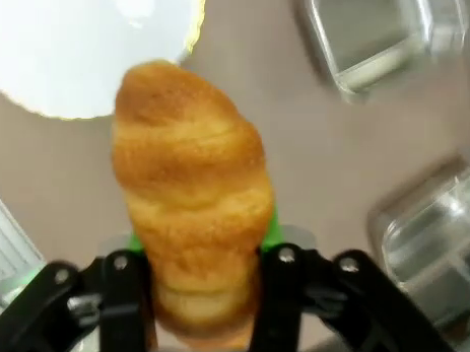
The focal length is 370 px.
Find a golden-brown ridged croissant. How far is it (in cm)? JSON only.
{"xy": [189, 207], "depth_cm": 10.0}
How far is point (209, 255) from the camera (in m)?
0.10
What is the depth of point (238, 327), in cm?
10.5
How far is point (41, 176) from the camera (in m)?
0.37
